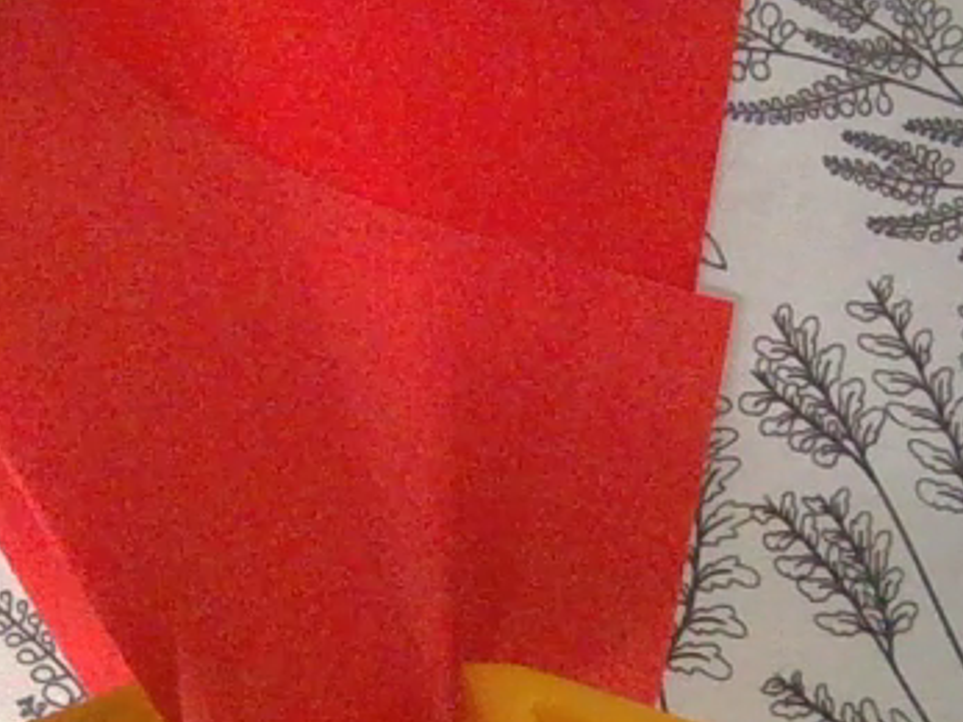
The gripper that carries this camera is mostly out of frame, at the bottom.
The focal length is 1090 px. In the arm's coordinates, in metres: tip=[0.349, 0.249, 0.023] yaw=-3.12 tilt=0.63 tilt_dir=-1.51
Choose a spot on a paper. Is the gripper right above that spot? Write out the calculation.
Paper: pixel (406, 198)
Spot straight below the gripper: (343, 720)
Gap right in the picture ≈ 0.006 m
Gap up in the picture ≈ 0.047 m
Picture right, in the arm's axes = (cos(yaw), sin(yaw)) = (cos(-3.12), sin(-3.12)) = (-1.000, -0.022)
Picture up, in the arm's axes = (-sin(yaw), cos(yaw)) = (0.022, -1.000)
Move = gap right * picture right + gap up * picture up = 0.006 * (-1.000, -0.022) + 0.047 * (0.022, -1.000) = (-0.005, -0.047) m
Target = tip + move = (0.349, 0.249) + (-0.005, -0.047) = (0.344, 0.202) m
Distance to move = sqrt((-0.005)^2 + (-0.047)^2) = 0.047 m
Lined up (within 0.02 m)? 0.047 >= 0.02, so no
